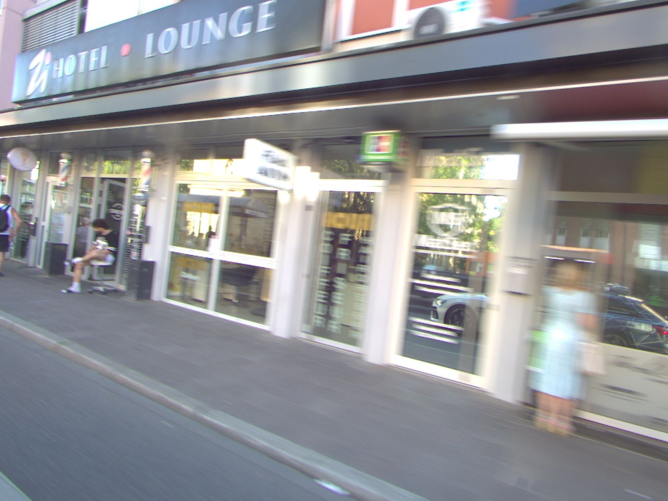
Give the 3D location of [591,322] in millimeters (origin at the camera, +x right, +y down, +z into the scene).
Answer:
(2367, 642, 3680)

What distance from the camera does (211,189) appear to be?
887 centimetres

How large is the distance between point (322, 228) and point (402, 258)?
1.49 m

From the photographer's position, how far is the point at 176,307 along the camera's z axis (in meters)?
7.83

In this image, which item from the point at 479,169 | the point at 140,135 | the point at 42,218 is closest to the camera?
the point at 479,169

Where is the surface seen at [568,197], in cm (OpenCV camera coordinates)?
(254, -56, 439)

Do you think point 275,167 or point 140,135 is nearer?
point 275,167

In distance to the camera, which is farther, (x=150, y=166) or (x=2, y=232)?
(x=2, y=232)

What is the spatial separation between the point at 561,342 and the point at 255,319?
17.1 ft

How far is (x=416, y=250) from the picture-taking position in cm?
528

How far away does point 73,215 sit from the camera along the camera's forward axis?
399 inches

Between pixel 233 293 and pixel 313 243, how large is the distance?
3640 mm

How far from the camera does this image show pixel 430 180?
17.2ft

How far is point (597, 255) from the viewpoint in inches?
161

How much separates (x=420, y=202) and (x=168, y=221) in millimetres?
5145

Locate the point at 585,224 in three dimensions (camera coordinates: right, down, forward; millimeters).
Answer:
(3083, -309, 4936)

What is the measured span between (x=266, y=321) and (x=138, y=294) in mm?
2559

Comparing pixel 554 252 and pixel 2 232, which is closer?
pixel 554 252

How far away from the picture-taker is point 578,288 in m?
3.77

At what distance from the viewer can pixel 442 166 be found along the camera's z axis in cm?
507

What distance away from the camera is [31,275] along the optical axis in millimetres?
10186

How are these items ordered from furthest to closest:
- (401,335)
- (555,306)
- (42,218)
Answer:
(42,218) > (401,335) > (555,306)

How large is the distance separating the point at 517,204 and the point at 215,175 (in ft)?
17.0
